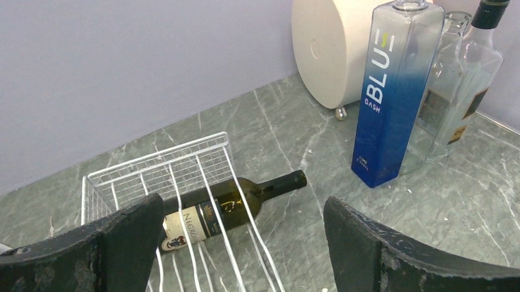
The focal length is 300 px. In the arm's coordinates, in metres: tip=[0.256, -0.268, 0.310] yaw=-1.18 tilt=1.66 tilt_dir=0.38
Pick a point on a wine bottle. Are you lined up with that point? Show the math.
Wine bottle: pixel (198, 212)
Going straight down, the gripper lands: below the picture
Gap right in the picture: about -0.092 m
Gap up in the picture: about 0.152 m
Picture right, in the arm's axes = (cos(yaw), sin(yaw)) = (cos(-1.18), sin(-1.18)) = (0.381, -0.925)
Picture up, in the arm's axes = (-sin(yaw), cos(yaw)) = (0.925, 0.381)
Move = gap right * picture right + gap up * picture up = -0.092 * (0.381, -0.925) + 0.152 * (0.925, 0.381) = (0.106, 0.143) m
New position = tip + move = (0.256, -0.268) + (0.106, 0.143) = (0.362, -0.125) m
Length of the move = sqrt(0.106^2 + 0.143^2) = 0.178 m
Lined up (within 0.02 m)? 0.178 >= 0.02, so no
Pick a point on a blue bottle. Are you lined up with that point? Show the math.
Blue bottle: pixel (408, 20)
Going straight down, the gripper lands: below the picture
Gap right in the picture: about 0.170 m
Gap up in the picture: about 0.246 m
Picture right, in the arm's axes = (cos(yaw), sin(yaw)) = (cos(-1.18), sin(-1.18)) = (0.381, -0.925)
Picture up, in the arm's axes = (-sin(yaw), cos(yaw)) = (0.925, 0.381)
Move = gap right * picture right + gap up * picture up = 0.170 * (0.381, -0.925) + 0.246 * (0.925, 0.381) = (0.292, -0.064) m
New position = tip + move = (0.256, -0.268) + (0.292, -0.064) = (0.548, -0.332) m
Length of the move = sqrt(0.292^2 + (-0.064)^2) = 0.299 m
Lined up (within 0.02 m)? 0.299 >= 0.02, so no
